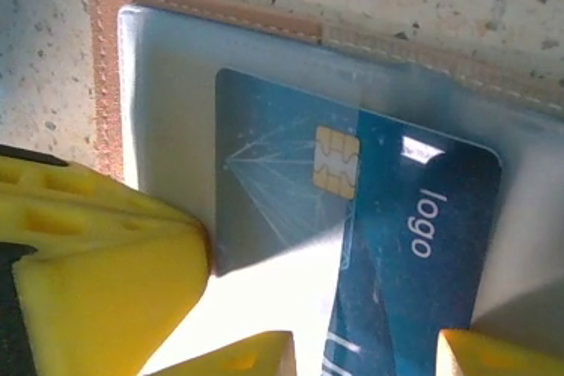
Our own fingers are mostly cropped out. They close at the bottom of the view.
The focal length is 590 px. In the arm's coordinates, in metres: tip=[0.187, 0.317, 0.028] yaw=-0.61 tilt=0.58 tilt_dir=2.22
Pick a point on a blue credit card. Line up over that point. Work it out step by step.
Blue credit card: at (423, 242)
Going straight down, the gripper lands at: (395, 329)
Gap right in the image ≈ 0.005 m
Gap up in the image ≈ 0.018 m
Image right, in the arm's axes = (cos(yaw), sin(yaw)) = (cos(-0.61), sin(-0.61)) = (0.820, -0.573)
Image up, in the arm's axes = (-sin(yaw), cos(yaw)) = (0.573, 0.820)
Move = gap right · image right + gap up · image up = 0.005 · (0.820, -0.573) + 0.018 · (0.573, 0.820) = (0.014, 0.012) m
Target = tip + move = (0.187, 0.317) + (0.014, 0.012) = (0.201, 0.329) m
Length of the move = √(0.014² + 0.012²) = 0.018 m
Already lined up (within 0.02 m)? 0.018 < 0.02, so yes
